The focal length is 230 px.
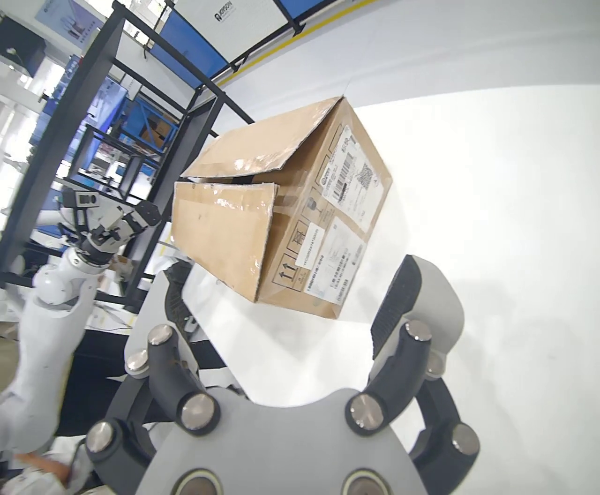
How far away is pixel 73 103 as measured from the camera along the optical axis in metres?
0.538

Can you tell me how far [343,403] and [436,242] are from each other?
284 mm

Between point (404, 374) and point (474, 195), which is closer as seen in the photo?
point (404, 374)

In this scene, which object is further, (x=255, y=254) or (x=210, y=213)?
(x=210, y=213)

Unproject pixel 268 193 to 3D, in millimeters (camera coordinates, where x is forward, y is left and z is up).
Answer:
(218, 25, 53)

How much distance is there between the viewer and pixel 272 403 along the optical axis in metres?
0.378

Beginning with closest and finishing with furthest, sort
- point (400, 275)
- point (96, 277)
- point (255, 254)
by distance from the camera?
point (400, 275), point (255, 254), point (96, 277)

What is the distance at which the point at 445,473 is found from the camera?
5.5 cm

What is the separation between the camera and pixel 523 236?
0.226 m

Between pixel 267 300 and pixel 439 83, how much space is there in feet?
4.606

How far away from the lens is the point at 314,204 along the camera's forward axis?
0.250 meters

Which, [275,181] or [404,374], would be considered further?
[275,181]

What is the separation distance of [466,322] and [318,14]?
3.218m

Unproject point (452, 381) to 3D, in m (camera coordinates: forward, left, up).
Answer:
(0.233, -0.167, -0.139)

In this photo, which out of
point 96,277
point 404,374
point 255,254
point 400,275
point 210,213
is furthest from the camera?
point 96,277

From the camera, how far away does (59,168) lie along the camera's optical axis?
27.87 inches

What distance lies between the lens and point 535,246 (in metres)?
0.217

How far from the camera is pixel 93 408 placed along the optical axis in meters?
0.665

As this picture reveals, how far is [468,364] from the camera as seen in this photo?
22.8 centimetres

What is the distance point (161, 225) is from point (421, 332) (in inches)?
32.13

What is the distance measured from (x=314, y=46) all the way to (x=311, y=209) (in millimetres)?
2626

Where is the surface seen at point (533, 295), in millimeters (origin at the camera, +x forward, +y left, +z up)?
(208, -235, -44)
